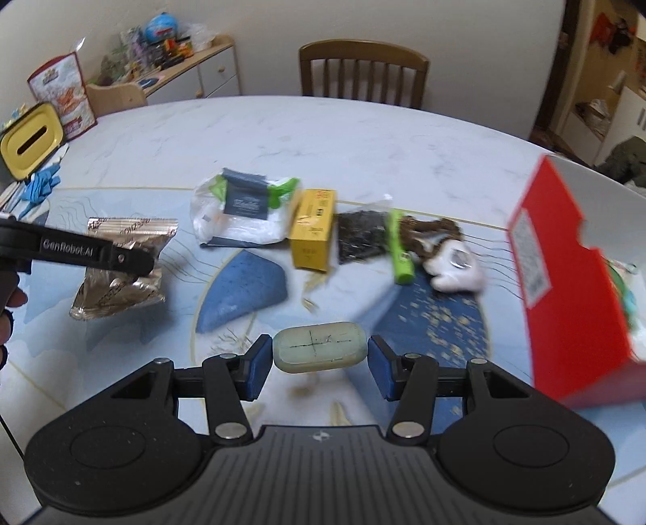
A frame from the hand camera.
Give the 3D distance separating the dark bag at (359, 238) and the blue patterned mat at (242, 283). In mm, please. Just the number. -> 111
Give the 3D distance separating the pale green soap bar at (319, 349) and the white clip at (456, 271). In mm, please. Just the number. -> 158
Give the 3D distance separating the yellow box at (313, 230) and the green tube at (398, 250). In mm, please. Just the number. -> 77
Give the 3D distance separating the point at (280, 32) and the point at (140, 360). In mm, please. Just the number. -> 1193
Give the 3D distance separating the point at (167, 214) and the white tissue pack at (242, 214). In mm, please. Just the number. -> 120
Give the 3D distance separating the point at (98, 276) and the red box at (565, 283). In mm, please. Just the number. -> 361
